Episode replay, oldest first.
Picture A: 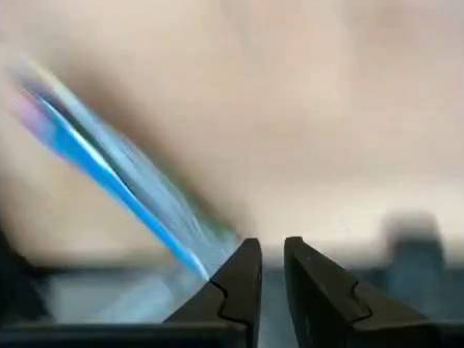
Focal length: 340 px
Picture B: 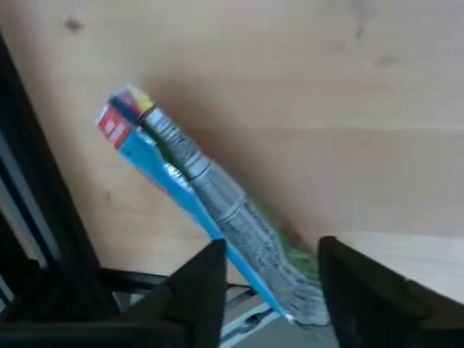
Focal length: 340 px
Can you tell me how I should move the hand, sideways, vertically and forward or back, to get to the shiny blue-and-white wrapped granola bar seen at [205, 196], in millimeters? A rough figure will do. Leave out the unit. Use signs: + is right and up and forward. (-23, 7, 28)
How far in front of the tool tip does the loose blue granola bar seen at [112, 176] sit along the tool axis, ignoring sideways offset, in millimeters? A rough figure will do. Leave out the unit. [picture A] 56
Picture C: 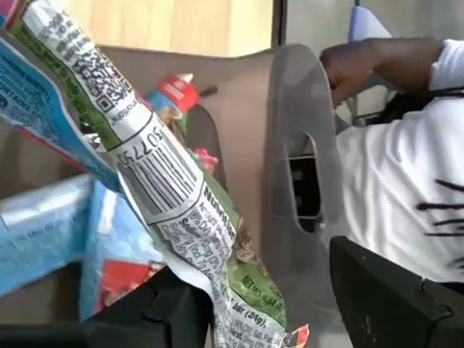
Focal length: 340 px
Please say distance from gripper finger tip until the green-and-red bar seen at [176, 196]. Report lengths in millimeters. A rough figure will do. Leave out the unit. 51
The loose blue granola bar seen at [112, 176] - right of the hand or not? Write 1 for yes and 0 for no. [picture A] 0
